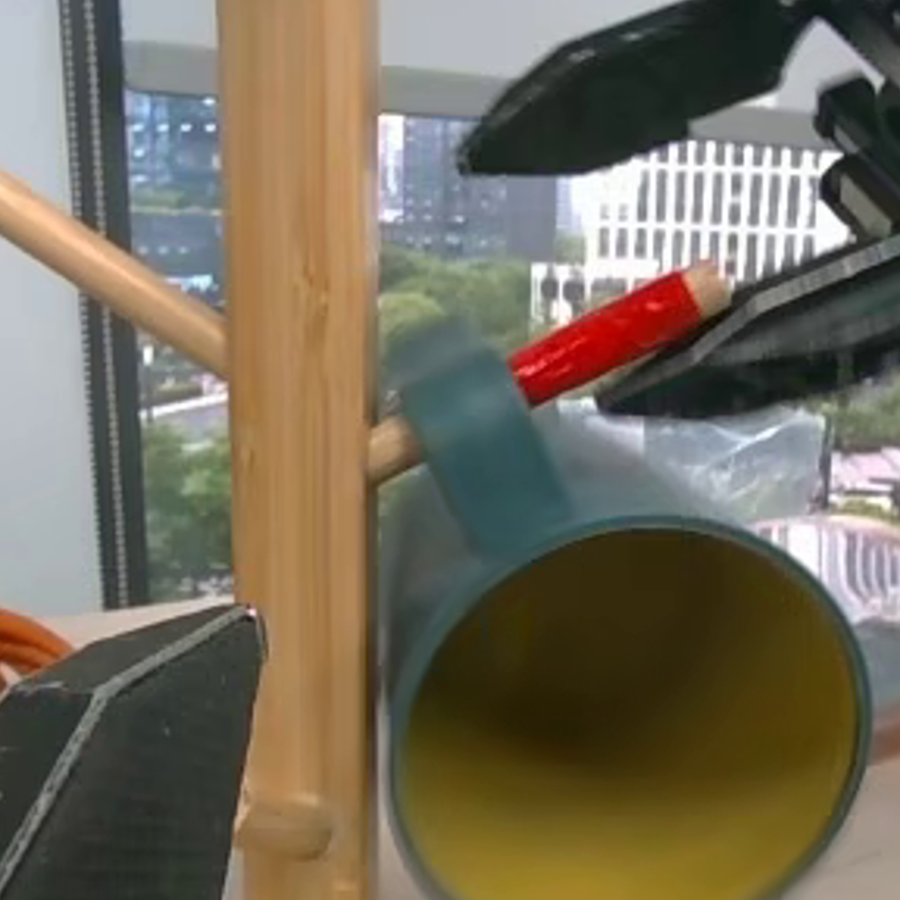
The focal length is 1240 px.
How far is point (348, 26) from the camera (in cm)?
15.8
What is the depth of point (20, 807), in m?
0.065
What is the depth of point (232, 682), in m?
0.094
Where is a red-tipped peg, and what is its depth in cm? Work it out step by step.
Position in the image: (614, 332)
Edge pixels: (517, 386), (720, 281)
Span in the image = √((720 − 517)² + (386 − 281)²) = 229 px
True span ≈ 3.6 cm
Depth = focal length × true span ÷ span in the image = 1240 × 3.6 ÷ 229 = 19.5 cm
